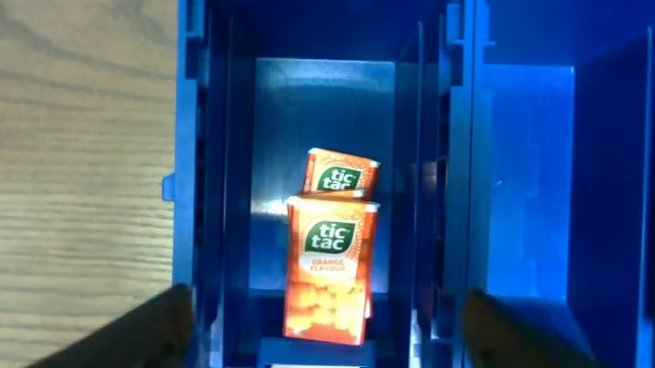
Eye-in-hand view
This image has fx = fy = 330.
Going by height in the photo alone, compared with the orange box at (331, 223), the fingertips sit lower.
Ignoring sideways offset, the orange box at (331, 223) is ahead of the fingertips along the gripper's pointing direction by 5.2cm.
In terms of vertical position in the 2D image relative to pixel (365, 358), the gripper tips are further up.
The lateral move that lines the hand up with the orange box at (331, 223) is 0.1cm right.
